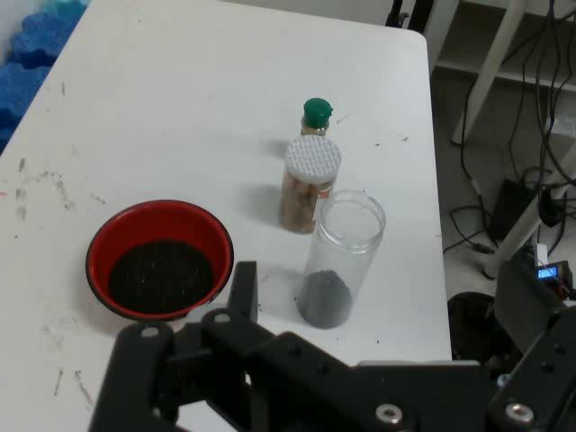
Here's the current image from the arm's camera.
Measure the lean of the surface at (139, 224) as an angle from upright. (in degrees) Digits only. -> 19
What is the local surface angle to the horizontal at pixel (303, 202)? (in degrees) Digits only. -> 85
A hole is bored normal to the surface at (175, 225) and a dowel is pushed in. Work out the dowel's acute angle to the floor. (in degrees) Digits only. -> 23
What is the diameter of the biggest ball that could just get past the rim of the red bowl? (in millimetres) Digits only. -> 143
